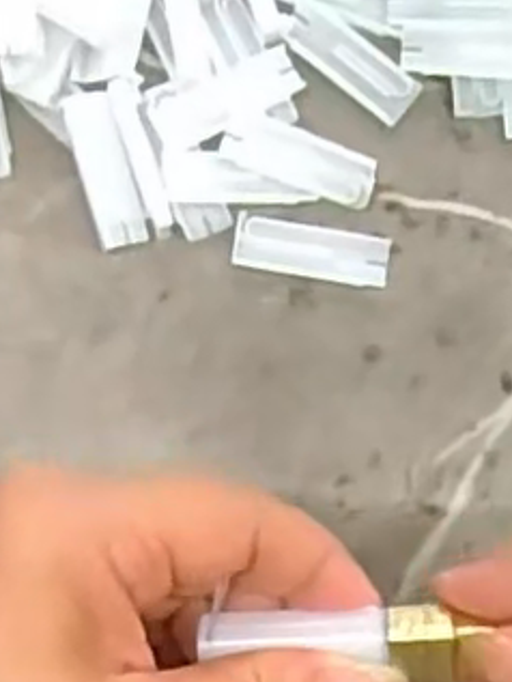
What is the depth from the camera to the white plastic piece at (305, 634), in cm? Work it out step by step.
Opposite edges: (197, 635), (386, 635)
True span across the line of sight ≈ 3.7 cm
Span in the image = 386 - 197 = 189 px
Focal length ≈ 1300 px
Depth = focal length × true span / span in the image = 1300 × 3.7 / 189 = 25.4 cm
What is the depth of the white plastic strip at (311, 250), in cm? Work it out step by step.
Opposite edges: (233, 237), (389, 265)
True span across the line of sight ≈ 4.3 cm
Span in the image = √((389 - 233)² + (265 - 237)²) = 158 px
Depth = focal length × true span / span in the image = 1300 × 4.3 / 158 = 35.4 cm
